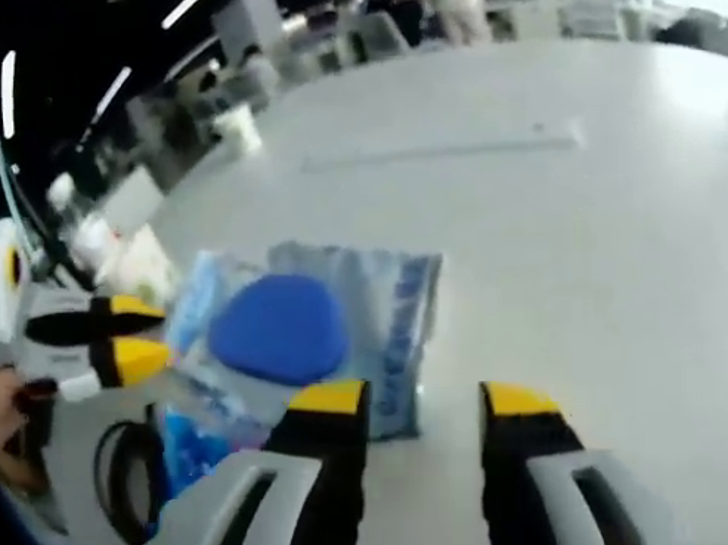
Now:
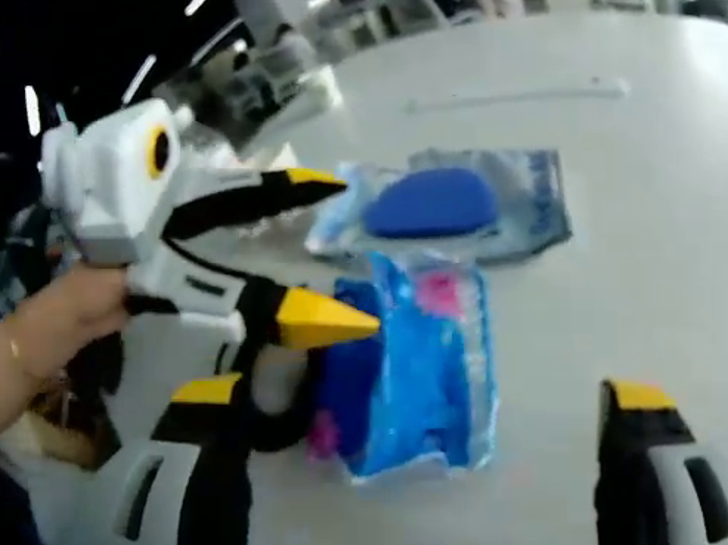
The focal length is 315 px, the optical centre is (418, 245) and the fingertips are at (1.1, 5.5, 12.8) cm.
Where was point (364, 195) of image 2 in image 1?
[219, 297]
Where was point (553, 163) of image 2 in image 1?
[428, 285]
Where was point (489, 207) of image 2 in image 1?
[331, 352]
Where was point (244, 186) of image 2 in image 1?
[74, 311]
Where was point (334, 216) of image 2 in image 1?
[187, 322]
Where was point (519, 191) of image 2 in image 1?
[373, 331]
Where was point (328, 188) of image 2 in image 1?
[146, 320]
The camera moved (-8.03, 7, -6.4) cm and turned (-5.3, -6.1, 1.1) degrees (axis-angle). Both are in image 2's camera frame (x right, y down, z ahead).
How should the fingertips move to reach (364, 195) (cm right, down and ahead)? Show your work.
In image 1: (219, 297)
Lens distortion: too large to triangulate
Depth by eye ≈ 29.1 cm
Right of the camera = (x - centre x) * depth / focal length = (364 - 418) * 29.1 / 315 = -5.0 cm
Down from the camera = (y - centre y) * depth / focal length = (195 - 245) * 29.1 / 315 = -4.6 cm
Offset = (right, down, depth) - fingertips = (-5.0, -4.6, 29.1) - (1.1, 5.5, 12.8) = (-6.1, -10.1, 16.3) cm
If I closed now, would that point be between the fingertips? no
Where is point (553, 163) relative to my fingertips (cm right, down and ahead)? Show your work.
In image 1: (428, 285)
Lens distortion: too large to triangulate
Depth by eye ≈ 22.0 cm
Right of the camera ≈ 10.3 cm
Down from the camera ≈ -6.4 cm
Offset = (right, down, depth) - fingertips = (10.3, -6.4, 22.0) - (1.1, 5.5, 12.8) = (9.2, -11.9, 9.2) cm
If I closed now, would that point be between the fingertips? no
